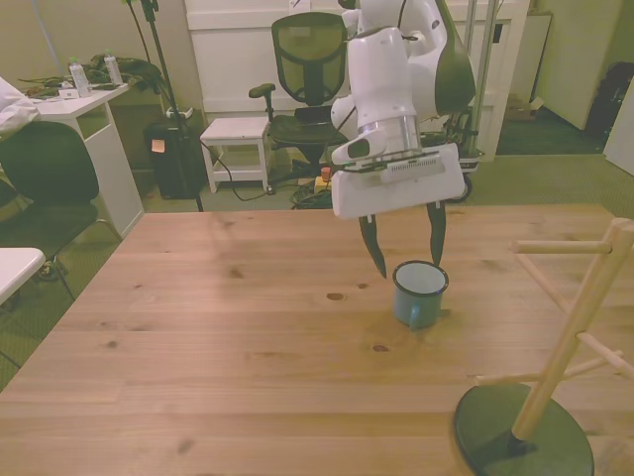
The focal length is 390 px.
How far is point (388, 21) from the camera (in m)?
0.709
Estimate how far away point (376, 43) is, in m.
0.523
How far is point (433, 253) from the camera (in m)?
0.603
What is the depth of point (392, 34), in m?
0.529
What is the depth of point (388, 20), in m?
0.707
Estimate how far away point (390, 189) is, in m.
0.566
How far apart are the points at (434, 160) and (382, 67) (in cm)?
15.1
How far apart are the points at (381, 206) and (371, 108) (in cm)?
13.8
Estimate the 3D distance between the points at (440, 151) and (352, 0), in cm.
48.9
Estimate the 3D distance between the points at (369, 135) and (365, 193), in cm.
8.1
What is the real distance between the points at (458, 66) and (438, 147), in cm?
11.6
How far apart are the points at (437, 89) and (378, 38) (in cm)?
12.1
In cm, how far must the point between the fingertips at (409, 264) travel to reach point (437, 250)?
4.7
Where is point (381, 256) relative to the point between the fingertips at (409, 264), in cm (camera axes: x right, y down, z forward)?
-4.6, -1.3, -2.0
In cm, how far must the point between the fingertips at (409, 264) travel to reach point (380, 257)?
5.3
